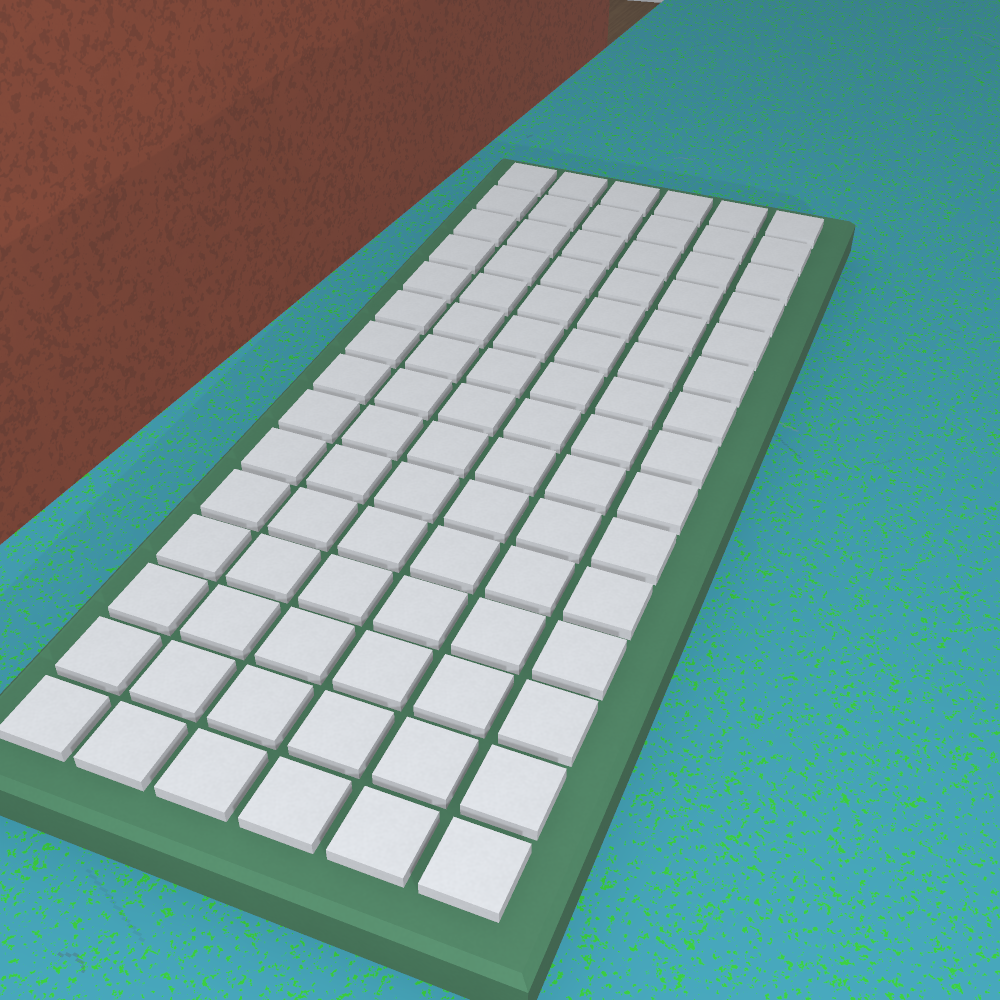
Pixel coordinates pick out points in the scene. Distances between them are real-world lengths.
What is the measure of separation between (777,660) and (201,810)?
0.134 m

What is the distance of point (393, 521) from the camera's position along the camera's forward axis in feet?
1.029

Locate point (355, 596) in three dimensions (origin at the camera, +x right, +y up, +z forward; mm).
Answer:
(-33, -22, 294)

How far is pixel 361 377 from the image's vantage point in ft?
1.183

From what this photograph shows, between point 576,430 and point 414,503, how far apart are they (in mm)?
54

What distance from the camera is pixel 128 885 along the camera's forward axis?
256mm

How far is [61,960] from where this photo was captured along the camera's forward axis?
9.58 inches

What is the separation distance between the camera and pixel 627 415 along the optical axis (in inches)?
13.66

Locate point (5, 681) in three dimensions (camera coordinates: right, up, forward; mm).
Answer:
(-113, -42, 297)

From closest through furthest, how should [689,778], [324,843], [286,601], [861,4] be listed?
[324,843]
[689,778]
[286,601]
[861,4]

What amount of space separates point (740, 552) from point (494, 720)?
9.3 cm

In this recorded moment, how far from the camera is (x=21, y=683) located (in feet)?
0.912

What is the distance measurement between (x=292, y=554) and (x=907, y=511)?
6.35 inches

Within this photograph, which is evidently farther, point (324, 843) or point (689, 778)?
point (689, 778)

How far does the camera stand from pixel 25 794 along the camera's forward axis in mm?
257

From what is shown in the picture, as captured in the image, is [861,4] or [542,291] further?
[861,4]

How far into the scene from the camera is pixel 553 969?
0.242m
